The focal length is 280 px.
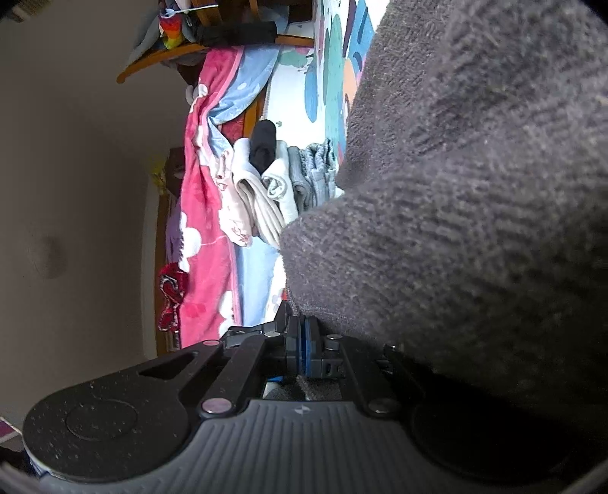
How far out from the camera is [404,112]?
0.405ft

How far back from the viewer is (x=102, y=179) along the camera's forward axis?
2.707 meters

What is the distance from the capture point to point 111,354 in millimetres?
2878

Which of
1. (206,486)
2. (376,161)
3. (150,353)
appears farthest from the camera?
(150,353)

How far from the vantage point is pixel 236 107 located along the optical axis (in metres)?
0.889

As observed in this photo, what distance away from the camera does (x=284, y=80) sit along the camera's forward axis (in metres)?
0.914

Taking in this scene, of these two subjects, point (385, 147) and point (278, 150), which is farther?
point (278, 150)

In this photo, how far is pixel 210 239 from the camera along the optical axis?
81.8 centimetres

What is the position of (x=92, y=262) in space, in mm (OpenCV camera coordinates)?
(-2501, 58, 2669)

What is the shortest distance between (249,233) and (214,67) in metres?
0.819

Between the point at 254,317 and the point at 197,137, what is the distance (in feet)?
2.052

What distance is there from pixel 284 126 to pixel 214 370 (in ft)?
3.091

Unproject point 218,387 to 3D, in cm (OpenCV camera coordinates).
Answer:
(-2.1, 3.2, 6.2)

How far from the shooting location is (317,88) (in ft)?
2.787

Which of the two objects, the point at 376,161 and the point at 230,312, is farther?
the point at 230,312

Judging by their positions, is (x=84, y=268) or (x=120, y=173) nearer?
(x=84, y=268)

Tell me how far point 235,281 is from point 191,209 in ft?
0.858

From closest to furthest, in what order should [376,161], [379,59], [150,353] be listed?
[379,59]
[376,161]
[150,353]

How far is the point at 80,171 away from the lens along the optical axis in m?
2.330

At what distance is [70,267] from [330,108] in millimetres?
3217

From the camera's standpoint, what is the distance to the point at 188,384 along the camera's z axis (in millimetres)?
63

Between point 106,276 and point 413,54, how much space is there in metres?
3.792

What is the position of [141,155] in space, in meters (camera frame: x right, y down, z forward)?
(-2.138, -1.345, 3.121)
